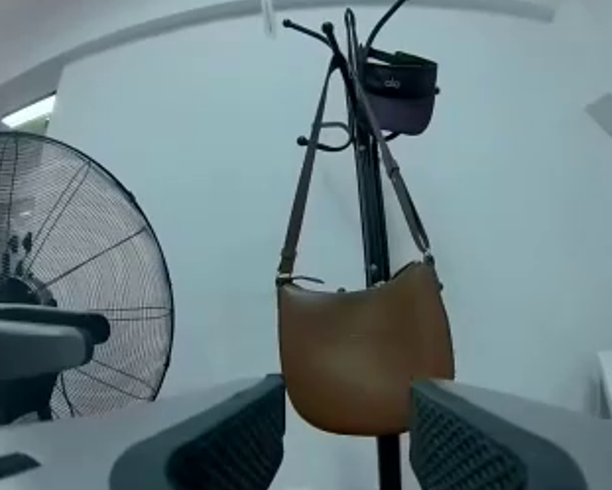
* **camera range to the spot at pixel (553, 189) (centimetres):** 82.3
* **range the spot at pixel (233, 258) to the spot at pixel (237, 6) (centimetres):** 98.3
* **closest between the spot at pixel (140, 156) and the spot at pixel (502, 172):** spot at pixel (502, 172)
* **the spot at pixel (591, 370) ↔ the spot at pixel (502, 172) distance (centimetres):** 80.2
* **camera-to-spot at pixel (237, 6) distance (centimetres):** 97.3
